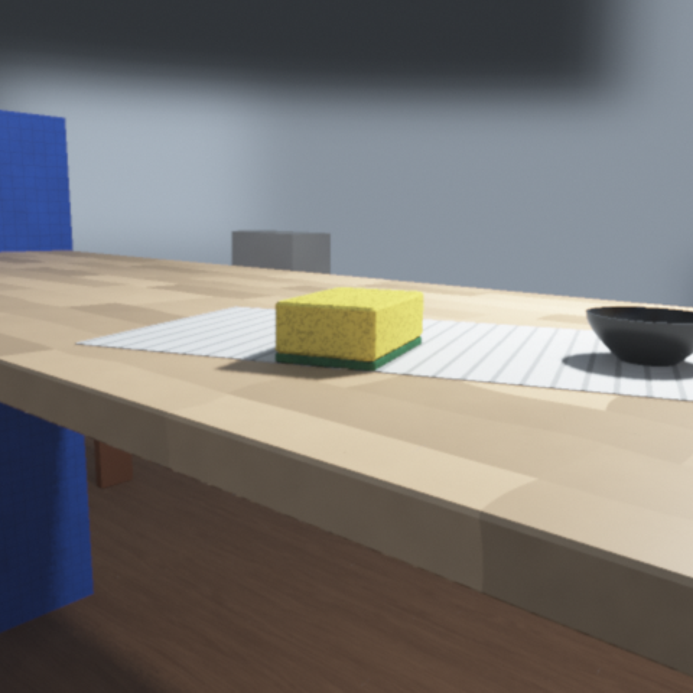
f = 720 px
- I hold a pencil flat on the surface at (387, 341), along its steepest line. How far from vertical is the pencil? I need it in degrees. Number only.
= 1
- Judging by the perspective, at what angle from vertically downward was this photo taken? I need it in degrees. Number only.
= 79
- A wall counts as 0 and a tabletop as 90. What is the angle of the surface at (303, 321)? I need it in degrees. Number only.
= 0
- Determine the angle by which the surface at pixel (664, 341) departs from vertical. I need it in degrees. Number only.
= 34
